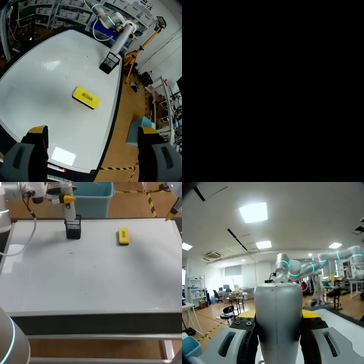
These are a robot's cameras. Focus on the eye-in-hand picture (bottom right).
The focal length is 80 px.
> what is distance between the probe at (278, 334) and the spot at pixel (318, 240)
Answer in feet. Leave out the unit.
12.4
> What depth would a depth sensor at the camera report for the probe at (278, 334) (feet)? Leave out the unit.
0.2
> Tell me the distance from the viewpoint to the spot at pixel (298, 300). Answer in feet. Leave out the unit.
0.2
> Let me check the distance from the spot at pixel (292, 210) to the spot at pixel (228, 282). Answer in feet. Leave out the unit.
16.6
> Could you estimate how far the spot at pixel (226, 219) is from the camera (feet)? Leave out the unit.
4.6
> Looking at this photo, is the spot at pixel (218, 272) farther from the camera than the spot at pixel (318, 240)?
Yep.
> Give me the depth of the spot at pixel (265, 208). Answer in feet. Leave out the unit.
4.3
